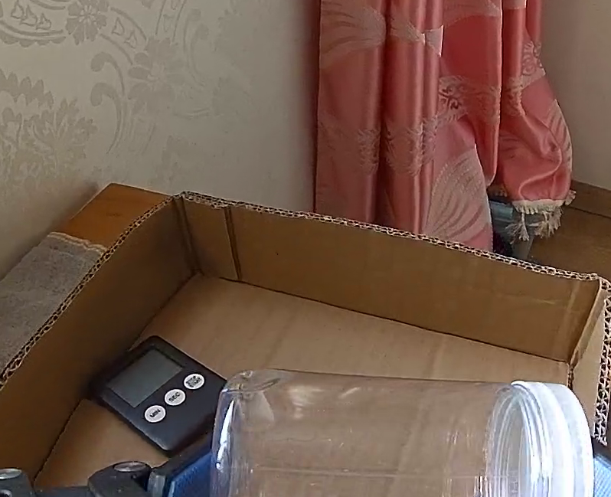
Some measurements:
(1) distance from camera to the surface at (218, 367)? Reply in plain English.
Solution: It's roughly 30.9cm from the lens.
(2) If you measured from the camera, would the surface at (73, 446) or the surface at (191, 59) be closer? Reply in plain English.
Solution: The surface at (73, 446), by the look of it.
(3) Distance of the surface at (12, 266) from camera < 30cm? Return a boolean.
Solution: False
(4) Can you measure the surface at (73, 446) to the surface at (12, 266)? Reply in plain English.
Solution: Somewhere around 22.3cm.
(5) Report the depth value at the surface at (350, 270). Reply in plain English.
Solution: Estimated at 31.5cm.
